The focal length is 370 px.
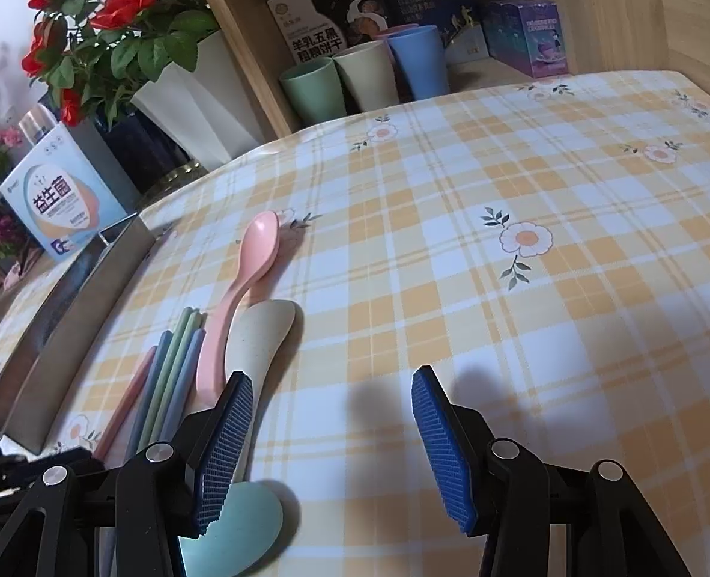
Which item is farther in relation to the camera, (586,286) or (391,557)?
(586,286)

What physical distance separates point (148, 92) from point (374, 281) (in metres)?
0.369

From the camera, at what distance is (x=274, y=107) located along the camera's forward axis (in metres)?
0.381

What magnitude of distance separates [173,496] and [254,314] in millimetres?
135

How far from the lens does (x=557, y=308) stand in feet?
0.496

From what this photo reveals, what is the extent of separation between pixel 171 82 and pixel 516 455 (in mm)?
458

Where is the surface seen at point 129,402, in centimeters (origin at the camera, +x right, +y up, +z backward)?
(-14.7, -7.5, -20.3)

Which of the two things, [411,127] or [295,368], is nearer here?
[295,368]

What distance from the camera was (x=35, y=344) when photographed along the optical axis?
272 mm

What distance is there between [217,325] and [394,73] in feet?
1.335

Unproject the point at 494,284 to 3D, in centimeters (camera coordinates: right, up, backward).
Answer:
(6.9, 0.2, -17.5)

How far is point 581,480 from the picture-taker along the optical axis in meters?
0.069

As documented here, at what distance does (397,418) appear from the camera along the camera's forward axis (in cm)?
14.4

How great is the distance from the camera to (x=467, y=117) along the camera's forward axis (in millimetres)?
332

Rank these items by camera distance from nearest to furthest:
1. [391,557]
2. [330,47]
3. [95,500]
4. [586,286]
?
1. [95,500]
2. [391,557]
3. [586,286]
4. [330,47]

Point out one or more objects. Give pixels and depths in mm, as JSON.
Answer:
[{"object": "spoons", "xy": [245, 276], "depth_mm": 233}]

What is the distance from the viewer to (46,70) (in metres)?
0.263

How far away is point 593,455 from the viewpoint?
0.102m
